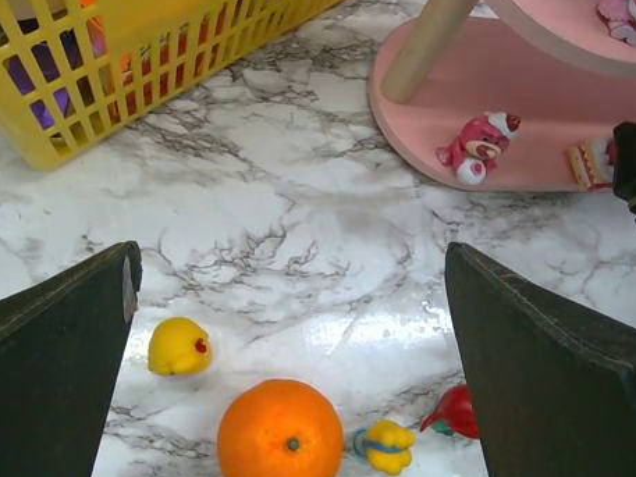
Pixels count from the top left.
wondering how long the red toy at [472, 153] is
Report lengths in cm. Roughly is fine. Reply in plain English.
A ruler laid along the red toy at [472, 153] would read about 6 cm.
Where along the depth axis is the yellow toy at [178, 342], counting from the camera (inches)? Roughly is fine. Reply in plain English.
The yellow toy at [178, 342] lies at roughly 13 in from the camera.
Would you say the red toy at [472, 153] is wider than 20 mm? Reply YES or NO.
YES
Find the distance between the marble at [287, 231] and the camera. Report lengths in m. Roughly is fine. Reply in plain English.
The z-distance from the camera to the marble at [287, 231] is 0.43 m.
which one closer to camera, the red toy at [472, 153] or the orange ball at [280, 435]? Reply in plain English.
Between the red toy at [472, 153] and the orange ball at [280, 435], the one that comes first in depth is the orange ball.
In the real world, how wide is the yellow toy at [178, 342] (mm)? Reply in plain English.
From the image, the width of the yellow toy at [178, 342] is estimated at 37 mm.
